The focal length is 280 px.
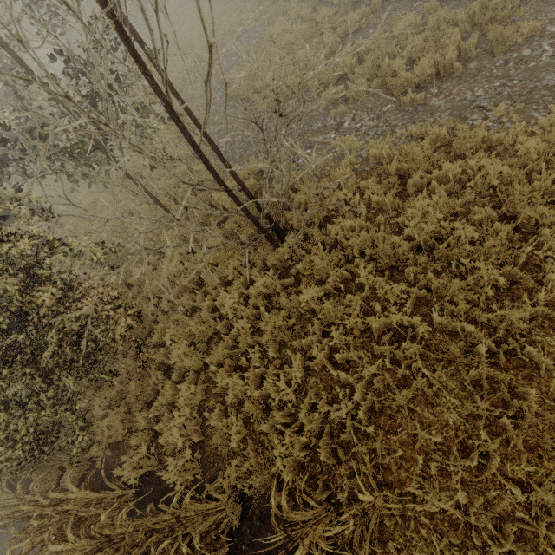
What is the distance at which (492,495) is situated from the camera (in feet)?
10.4

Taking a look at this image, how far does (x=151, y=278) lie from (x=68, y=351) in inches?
131

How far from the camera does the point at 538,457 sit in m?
3.16

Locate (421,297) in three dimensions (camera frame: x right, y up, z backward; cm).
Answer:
(236, -32, -454)

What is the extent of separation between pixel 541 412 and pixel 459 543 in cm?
175

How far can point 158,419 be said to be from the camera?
18.3 ft

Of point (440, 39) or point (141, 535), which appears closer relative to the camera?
point (141, 535)

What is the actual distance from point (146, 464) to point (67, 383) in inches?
79.3

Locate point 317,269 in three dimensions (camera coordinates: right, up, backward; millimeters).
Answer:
(769, 157, -5293)

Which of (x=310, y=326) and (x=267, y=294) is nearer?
(x=310, y=326)

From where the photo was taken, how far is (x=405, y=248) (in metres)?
4.50

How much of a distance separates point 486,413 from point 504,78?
22.4 feet

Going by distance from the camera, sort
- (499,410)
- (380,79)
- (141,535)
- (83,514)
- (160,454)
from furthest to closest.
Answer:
1. (380,79)
2. (160,454)
3. (83,514)
4. (141,535)
5. (499,410)

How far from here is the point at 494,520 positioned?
3.07 metres

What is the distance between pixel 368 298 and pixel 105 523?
185 inches

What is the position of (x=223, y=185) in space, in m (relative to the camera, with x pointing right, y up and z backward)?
(-0.88, 1.50, -4.51)

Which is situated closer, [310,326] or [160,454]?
[310,326]

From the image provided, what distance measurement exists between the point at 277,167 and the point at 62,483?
8735mm

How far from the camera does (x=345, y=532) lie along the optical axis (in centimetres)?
279

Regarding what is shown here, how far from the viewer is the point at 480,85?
6.14 m

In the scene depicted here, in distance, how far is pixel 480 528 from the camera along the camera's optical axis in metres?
2.99

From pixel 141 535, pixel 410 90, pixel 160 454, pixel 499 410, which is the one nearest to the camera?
pixel 499 410

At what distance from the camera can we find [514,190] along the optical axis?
166 inches
